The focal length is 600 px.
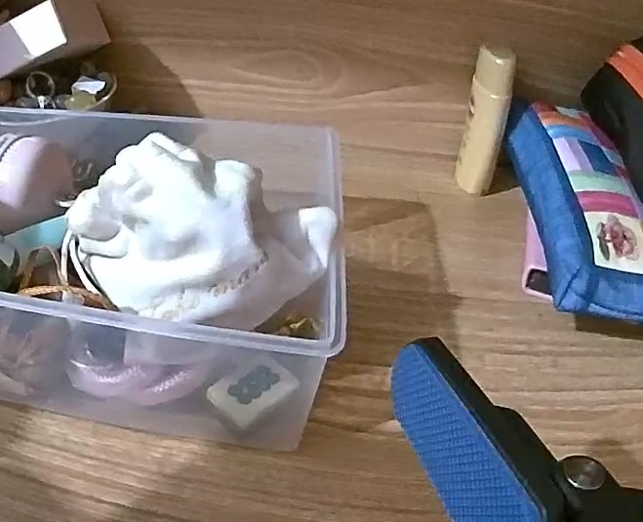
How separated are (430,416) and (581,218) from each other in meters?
0.237

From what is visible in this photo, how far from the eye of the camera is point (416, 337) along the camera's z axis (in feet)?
1.038

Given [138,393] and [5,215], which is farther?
[5,215]

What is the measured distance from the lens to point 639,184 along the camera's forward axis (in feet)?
1.026

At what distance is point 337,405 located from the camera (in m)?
0.276

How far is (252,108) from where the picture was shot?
0.448 metres

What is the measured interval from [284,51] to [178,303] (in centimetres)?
26.7

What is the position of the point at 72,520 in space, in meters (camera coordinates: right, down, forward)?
(-0.090, 0.107, 0.210)

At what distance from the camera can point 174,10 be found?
1.316 feet

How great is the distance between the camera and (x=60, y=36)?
1.121 ft

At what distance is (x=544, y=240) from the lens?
319 millimetres

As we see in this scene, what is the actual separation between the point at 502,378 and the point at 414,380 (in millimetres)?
203

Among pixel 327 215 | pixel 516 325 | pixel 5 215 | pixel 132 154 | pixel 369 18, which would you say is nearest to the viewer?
pixel 132 154

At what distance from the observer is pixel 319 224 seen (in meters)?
0.242

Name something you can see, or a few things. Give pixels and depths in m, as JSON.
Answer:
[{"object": "mahjong tile", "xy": [254, 388], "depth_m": 0.222}]

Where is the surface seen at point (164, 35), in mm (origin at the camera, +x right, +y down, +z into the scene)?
(-112, -167, 414)

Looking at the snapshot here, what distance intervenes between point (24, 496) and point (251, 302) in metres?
0.123

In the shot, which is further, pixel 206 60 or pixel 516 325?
pixel 206 60
